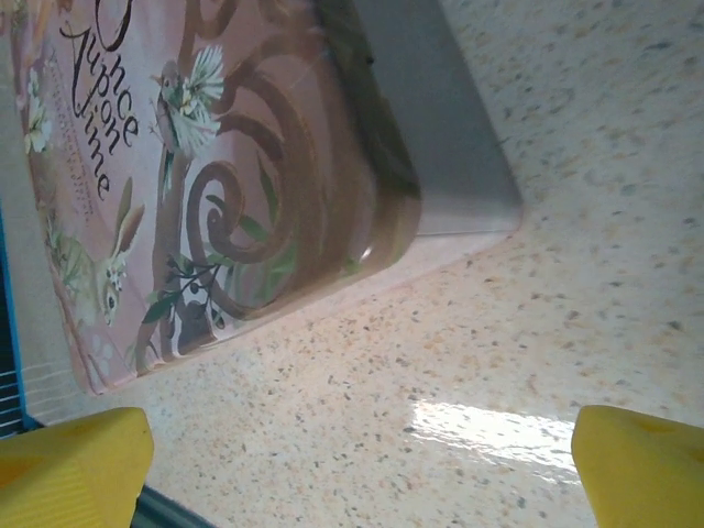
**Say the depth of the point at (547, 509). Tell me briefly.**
144 millimetres or so.

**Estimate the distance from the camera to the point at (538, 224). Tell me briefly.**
138 millimetres.

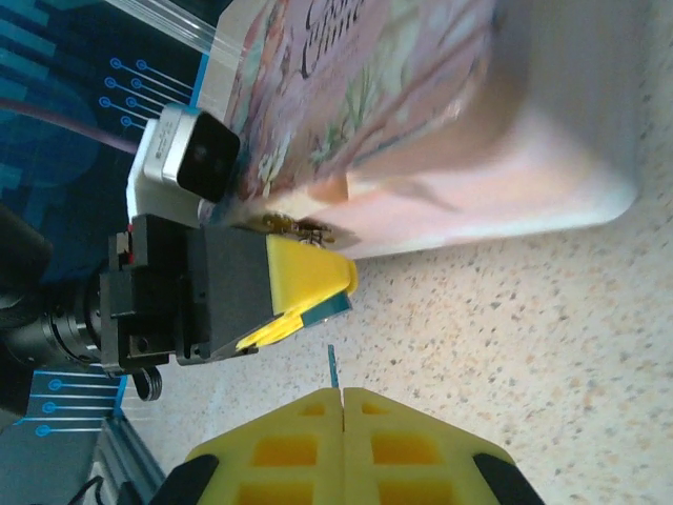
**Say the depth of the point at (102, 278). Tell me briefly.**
176 millimetres or so.

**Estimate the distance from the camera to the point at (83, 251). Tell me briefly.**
701 millimetres.

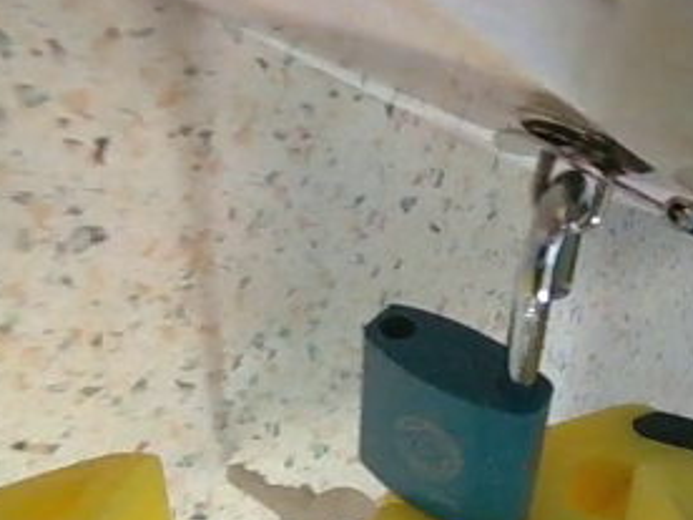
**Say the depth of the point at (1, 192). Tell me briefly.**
118 millimetres or so.

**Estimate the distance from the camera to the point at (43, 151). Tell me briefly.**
121 millimetres.

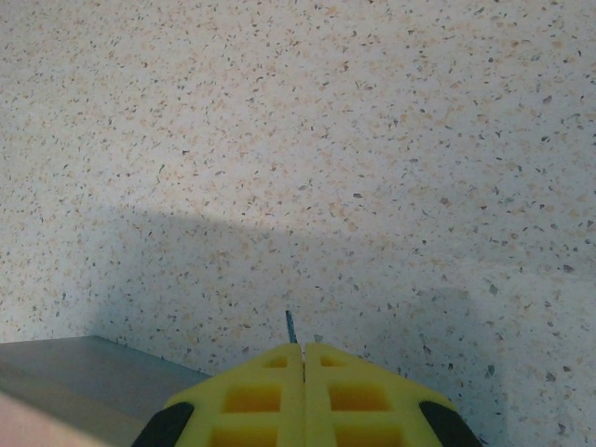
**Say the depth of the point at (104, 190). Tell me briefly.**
237 millimetres or so.

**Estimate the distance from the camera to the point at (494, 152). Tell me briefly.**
159 millimetres.

